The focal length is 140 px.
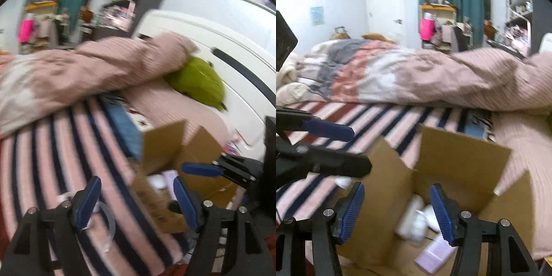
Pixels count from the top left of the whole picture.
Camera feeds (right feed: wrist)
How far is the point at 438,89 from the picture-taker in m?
0.415

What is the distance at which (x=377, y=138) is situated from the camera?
1.291ft

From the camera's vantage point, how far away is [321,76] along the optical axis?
56.9 centimetres

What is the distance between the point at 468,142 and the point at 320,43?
276.1 centimetres

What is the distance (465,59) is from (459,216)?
18.62 inches

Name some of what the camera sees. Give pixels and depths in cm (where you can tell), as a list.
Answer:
- lilac box [434, 257]
- open cardboard box [463, 154]: 17.2 cm
- pink pillow [535, 177]

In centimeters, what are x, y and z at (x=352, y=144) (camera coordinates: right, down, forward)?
(-16.7, 1.8, 36.9)

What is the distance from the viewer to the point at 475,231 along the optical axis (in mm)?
59

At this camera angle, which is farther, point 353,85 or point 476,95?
point 353,85

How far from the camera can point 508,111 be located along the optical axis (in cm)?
40.3

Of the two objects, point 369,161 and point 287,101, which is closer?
point 369,161

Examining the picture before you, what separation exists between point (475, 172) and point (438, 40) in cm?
251.1

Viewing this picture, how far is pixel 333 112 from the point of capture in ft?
1.584

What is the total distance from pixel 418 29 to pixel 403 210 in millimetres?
3047

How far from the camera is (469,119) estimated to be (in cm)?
48.0

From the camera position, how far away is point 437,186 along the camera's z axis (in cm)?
10.7

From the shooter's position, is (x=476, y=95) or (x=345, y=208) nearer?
(x=345, y=208)

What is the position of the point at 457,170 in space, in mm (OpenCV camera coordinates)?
(59, 43, 182)
